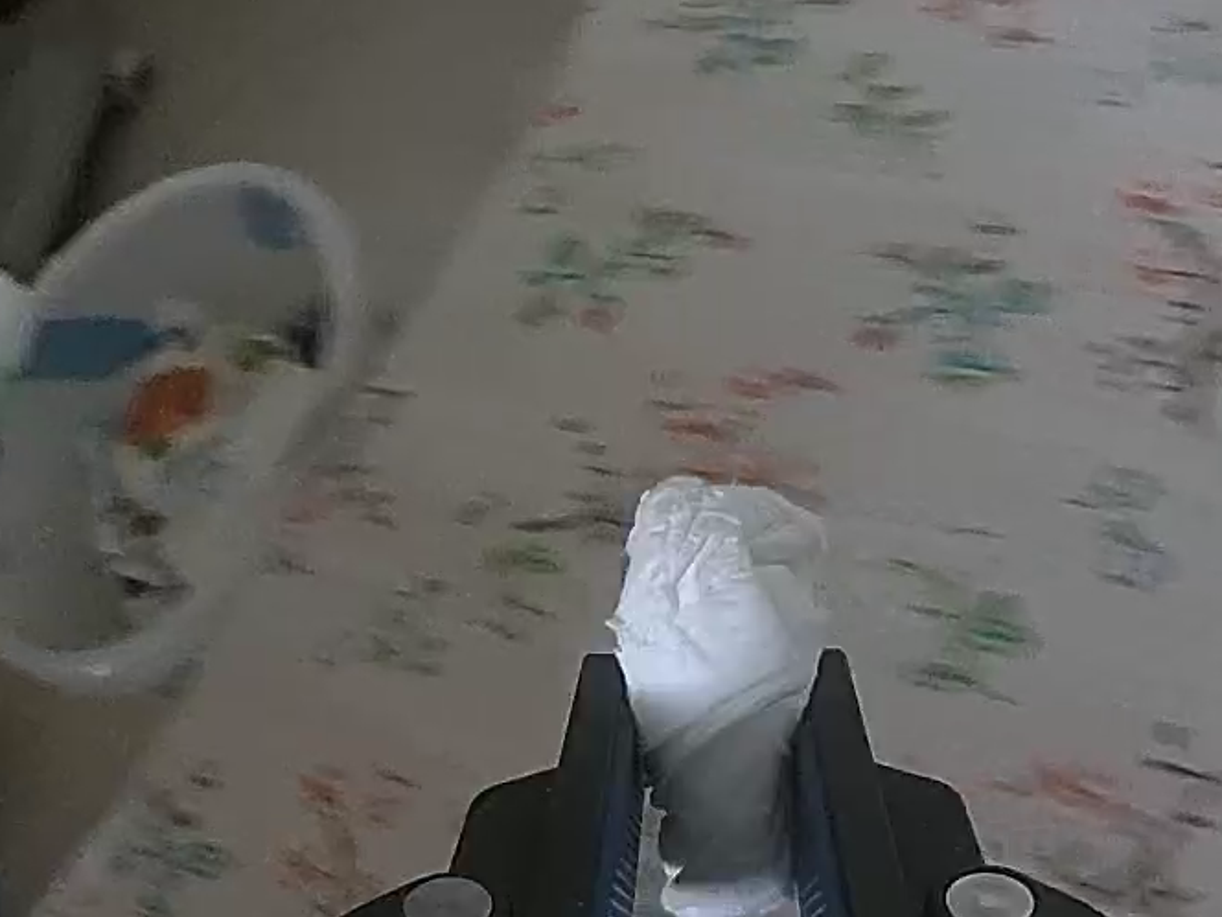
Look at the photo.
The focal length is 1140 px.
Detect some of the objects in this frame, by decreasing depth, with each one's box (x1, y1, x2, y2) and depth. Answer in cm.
blue object: [22, 315, 164, 383], 39.0 cm
blue object: [237, 186, 307, 252], 37.1 cm

